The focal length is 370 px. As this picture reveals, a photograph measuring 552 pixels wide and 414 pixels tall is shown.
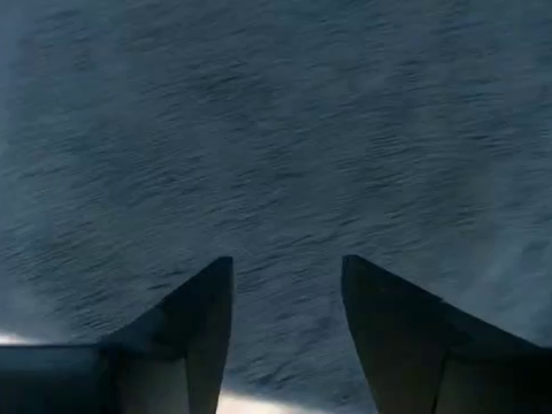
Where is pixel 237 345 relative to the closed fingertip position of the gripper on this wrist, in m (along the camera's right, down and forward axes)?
(-0.025, 0.051, 0.079)

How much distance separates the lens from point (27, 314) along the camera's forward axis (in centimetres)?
17.4

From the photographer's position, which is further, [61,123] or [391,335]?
[61,123]

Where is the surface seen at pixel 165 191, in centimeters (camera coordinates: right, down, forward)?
(-5.2, -0.7, 17.1)

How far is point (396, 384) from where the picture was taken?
75 mm

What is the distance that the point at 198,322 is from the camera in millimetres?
64

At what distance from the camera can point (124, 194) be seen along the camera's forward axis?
170 mm

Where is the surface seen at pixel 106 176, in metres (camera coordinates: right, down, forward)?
(-0.078, -0.014, 0.167)

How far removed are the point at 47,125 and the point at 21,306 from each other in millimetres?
88

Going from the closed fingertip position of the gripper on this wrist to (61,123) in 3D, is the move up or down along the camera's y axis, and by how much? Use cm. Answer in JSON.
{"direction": "up", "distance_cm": 5.7}

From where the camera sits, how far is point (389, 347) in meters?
0.078

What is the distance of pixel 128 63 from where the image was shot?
0.160 metres

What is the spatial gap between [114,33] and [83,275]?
11.1 cm

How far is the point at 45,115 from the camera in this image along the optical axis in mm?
159

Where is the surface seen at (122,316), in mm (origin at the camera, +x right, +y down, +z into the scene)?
(-76, 54, 179)

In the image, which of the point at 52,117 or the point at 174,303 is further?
the point at 52,117

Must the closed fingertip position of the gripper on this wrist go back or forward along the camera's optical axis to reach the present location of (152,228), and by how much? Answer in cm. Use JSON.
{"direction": "forward", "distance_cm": 6.4}

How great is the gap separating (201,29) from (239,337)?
0.147m

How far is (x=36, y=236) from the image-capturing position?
0.552 ft

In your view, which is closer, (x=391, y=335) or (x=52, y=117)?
(x=391, y=335)

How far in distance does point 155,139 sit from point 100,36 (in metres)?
0.049

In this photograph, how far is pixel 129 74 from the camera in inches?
6.32

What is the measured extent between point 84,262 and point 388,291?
148mm

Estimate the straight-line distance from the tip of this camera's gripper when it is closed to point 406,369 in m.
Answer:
0.045

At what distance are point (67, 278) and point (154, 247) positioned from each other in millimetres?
45
